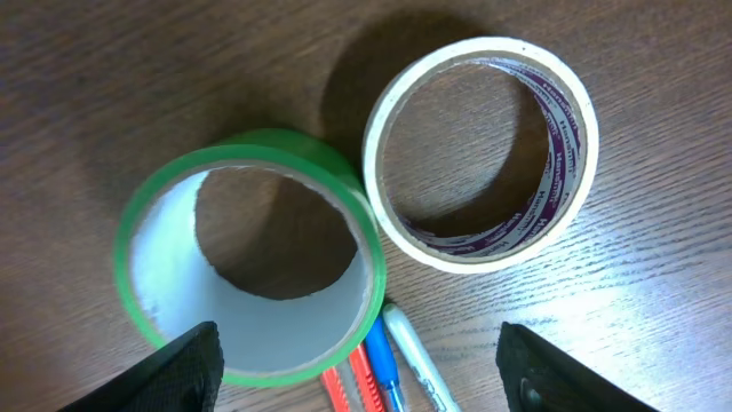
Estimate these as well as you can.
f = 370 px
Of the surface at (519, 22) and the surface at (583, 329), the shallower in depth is the surface at (519, 22).
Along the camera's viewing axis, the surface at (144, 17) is 5.7 inches out.
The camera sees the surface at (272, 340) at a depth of 6.0 inches.
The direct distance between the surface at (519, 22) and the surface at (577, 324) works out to 6.0 inches.
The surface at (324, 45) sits 6.0 inches from the camera.
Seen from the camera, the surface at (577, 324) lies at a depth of 7.7 inches.
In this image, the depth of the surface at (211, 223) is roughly 6.8 inches.
